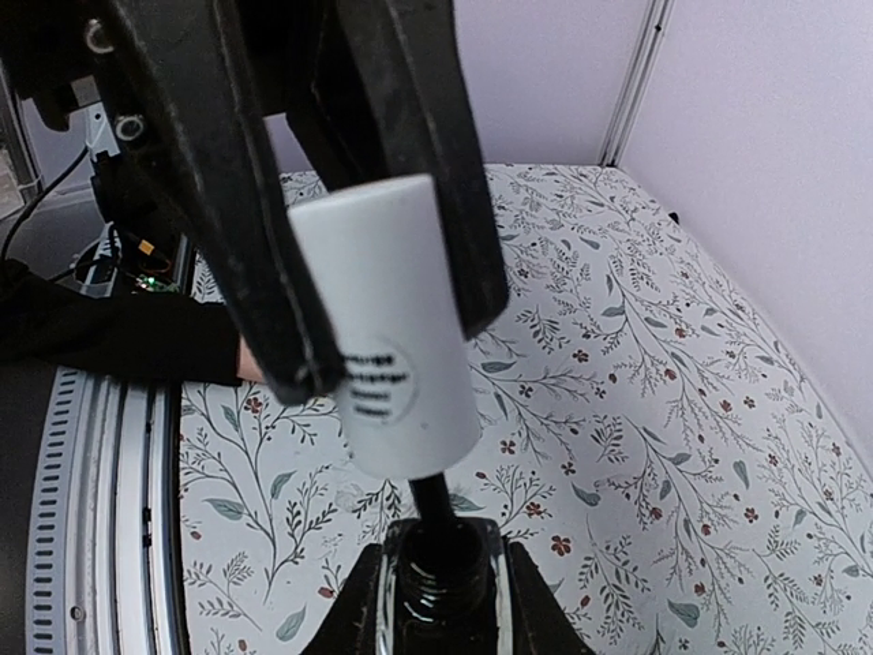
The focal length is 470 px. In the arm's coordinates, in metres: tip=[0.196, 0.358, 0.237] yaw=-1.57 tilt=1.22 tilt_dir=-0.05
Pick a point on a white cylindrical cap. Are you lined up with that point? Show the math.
White cylindrical cap: at (371, 238)
Going straight down, the gripper lands at: (444, 562)
Offset right in the picture ≈ -0.017 m
Offset up in the picture ≈ 0.006 m
Picture right, in the arm's axes = (cos(yaw), sin(yaw)) = (cos(-1.57), sin(-1.57)) = (0.001, -1.000)
Picture up, in the arm's axes = (-sin(yaw), cos(yaw)) = (1.000, 0.001)
Move = offset right · picture right + offset up · picture up = -0.017 · (0.001, -1.000) + 0.006 · (1.000, 0.001) = (0.006, 0.017) m
New position = tip + move = (0.196, 0.358) + (0.006, 0.017) = (0.202, 0.375) m
Distance to move = √(0.006² + 0.017²) = 0.018 m
Lined up (within 0.02 m)? 0.018 < 0.02, so yes
